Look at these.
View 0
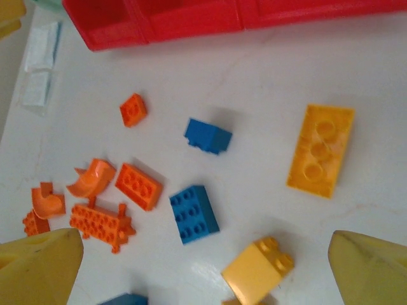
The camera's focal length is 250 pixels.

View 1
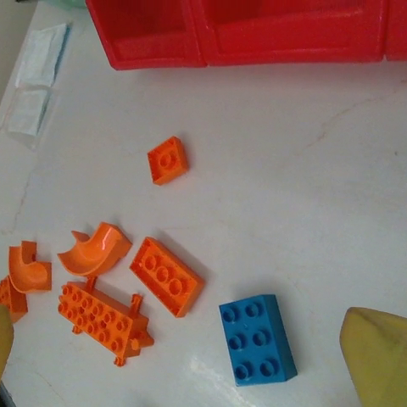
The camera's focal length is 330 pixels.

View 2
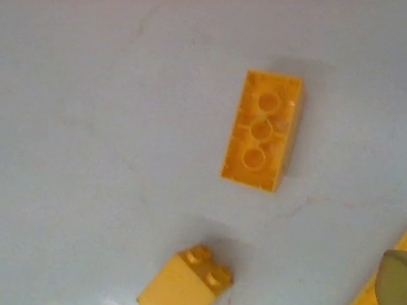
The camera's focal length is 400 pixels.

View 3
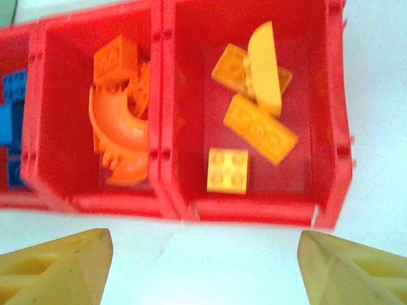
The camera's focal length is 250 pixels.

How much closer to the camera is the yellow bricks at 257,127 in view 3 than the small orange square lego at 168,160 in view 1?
0.073 m
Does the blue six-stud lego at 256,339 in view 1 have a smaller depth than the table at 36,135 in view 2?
yes
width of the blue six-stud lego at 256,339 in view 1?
0.036 m
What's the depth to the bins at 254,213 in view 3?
0.192 m
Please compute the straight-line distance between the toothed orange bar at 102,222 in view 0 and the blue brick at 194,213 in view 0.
0.138 m
